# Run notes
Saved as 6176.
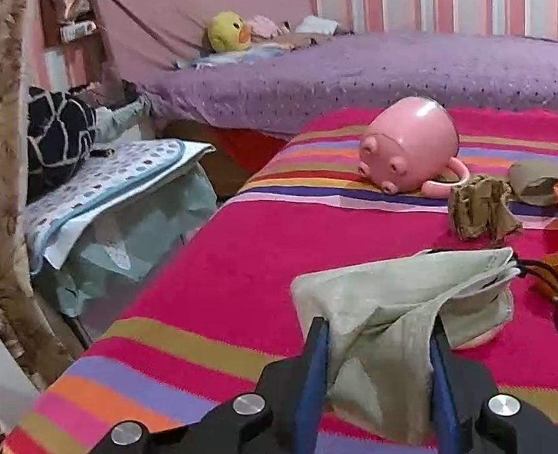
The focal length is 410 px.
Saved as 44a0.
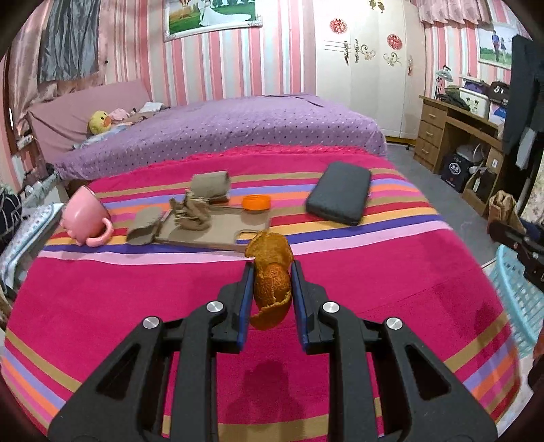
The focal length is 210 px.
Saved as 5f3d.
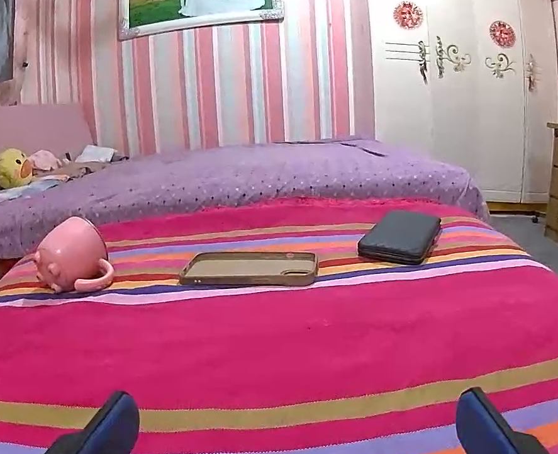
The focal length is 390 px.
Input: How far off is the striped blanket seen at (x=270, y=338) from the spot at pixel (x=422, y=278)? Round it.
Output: About 18 centimeters
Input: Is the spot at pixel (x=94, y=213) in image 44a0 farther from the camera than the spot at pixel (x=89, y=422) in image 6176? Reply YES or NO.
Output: YES
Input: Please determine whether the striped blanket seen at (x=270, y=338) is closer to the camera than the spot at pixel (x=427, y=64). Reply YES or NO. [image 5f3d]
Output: YES
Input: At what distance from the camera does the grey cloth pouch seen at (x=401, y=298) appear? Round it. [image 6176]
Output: About 12 centimeters
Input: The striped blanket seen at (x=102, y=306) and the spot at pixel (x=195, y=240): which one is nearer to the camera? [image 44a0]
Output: The striped blanket seen at (x=102, y=306)
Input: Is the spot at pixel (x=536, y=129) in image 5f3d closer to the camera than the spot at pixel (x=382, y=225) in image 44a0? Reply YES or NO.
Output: NO
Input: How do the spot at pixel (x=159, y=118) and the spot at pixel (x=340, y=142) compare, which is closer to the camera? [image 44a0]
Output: The spot at pixel (x=340, y=142)
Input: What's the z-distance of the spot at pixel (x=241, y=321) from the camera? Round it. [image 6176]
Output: About 24 centimeters
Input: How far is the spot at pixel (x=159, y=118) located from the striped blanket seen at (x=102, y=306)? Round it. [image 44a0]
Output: About 175 centimeters
